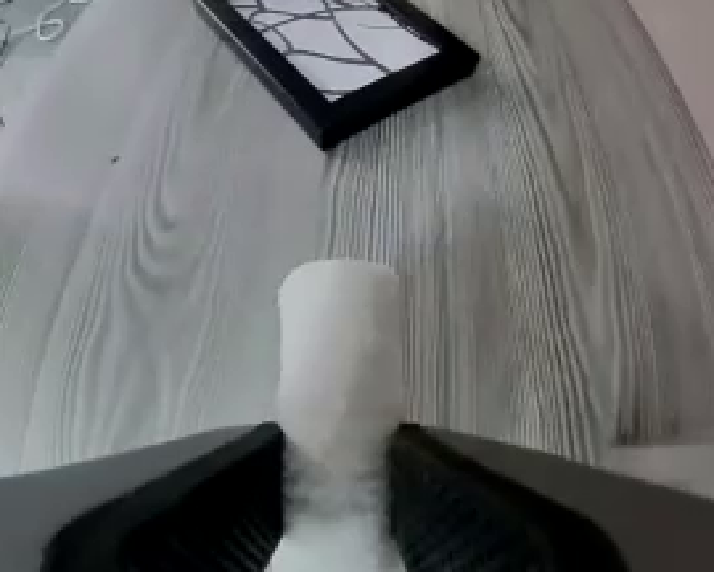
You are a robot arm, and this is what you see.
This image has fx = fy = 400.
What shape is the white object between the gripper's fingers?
It is roughly cylindrical with a rounded end.
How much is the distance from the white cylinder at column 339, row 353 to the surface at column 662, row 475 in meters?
Approximately 0.160 metres.
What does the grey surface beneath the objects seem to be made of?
It seems to be made of wood or a wood-grain laminate.
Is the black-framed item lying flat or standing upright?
Lying flat
